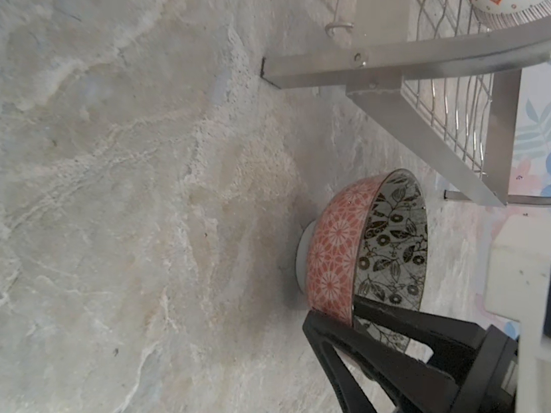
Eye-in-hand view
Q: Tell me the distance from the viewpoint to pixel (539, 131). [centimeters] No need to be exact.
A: Roughly 79 centimeters
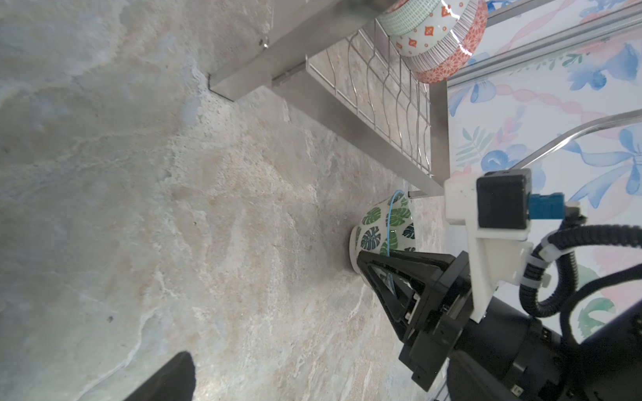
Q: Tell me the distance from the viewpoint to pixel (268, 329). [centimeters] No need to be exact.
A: Roughly 20 centimeters
